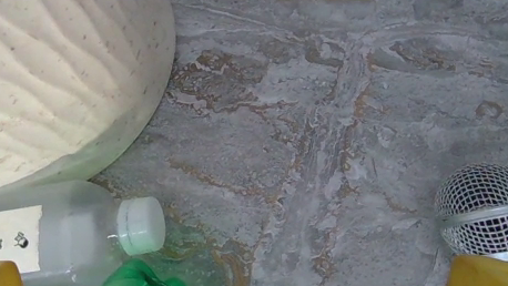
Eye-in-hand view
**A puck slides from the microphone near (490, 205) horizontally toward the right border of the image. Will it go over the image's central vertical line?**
no

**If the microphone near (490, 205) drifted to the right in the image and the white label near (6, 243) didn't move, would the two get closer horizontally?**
no

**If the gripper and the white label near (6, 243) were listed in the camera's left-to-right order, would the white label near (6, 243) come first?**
yes

